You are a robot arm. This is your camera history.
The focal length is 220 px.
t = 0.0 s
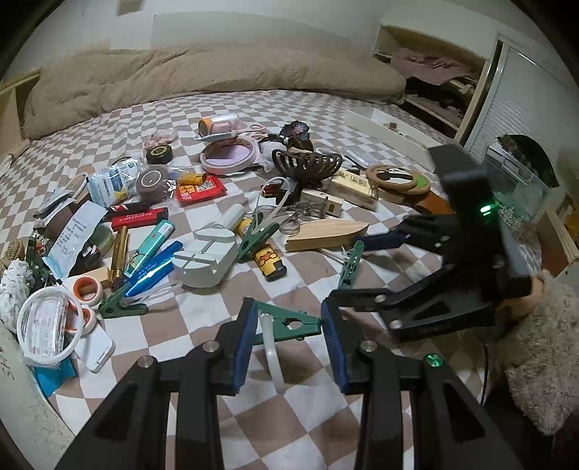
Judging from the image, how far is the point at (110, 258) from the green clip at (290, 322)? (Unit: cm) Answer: About 21 centimetres.
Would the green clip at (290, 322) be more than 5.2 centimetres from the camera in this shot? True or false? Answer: True.
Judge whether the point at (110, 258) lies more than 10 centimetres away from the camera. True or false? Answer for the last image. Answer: True.
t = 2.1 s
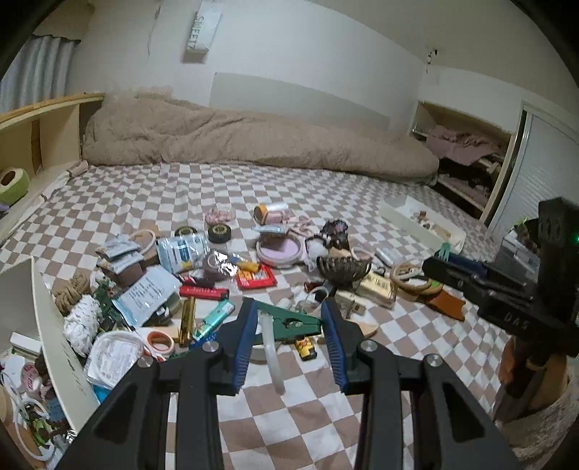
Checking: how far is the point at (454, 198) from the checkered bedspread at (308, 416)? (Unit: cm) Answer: About 151 centimetres.
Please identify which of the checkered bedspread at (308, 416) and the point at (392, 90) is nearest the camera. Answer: The checkered bedspread at (308, 416).
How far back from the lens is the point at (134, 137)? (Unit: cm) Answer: About 62 centimetres.
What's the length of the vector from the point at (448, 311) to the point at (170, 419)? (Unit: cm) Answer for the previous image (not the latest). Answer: About 21 centimetres.
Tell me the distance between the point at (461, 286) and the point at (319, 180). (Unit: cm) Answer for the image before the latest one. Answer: About 23 centimetres.
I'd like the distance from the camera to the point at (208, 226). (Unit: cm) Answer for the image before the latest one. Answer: About 23 centimetres.
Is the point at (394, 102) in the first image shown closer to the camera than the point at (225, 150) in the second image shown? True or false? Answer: False.
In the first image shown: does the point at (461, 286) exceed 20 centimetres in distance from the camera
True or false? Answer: False.
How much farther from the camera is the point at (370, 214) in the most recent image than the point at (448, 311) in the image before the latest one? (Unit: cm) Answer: 58 centimetres.
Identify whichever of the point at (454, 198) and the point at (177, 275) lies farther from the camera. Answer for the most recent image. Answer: The point at (454, 198).
